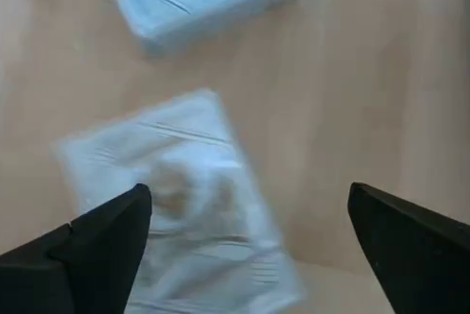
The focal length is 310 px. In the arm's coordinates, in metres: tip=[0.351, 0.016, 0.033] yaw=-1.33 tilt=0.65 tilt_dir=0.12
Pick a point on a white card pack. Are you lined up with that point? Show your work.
White card pack: at (189, 200)
Spot straight below the gripper: (239, 203)
Gap right in the picture: about -0.020 m
Gap up in the picture: about 0.001 m
Picture right, in the arm's axes = (cos(yaw), sin(yaw)) = (cos(-1.33), sin(-1.33)) = (0.238, -0.971)
Picture up, in the arm's axes = (-sin(yaw), cos(yaw)) = (0.971, 0.238)
Move = gap right * picture right + gap up * picture up = -0.020 * (0.238, -0.971) + 0.001 * (0.971, 0.238) = (-0.004, 0.020) m
New position = tip + move = (0.351, 0.016) + (-0.004, 0.020) = (0.347, 0.036) m
Length of the move = sqrt((-0.004)^2 + 0.020^2) = 0.02040 m
Lined up (within 0.02 m)? 0.02040 >= 0.02, so no
